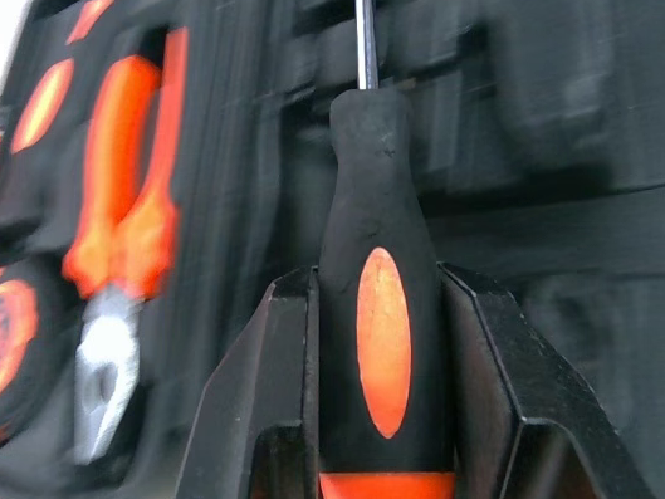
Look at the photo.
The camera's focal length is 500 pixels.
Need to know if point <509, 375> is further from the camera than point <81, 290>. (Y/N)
N.

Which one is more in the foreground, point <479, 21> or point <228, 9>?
Point <479, 21>.

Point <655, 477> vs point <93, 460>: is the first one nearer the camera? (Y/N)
Y.

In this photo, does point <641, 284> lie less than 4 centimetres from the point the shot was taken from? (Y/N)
N.

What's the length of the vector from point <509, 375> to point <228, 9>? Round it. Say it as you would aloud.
Fourteen centimetres.

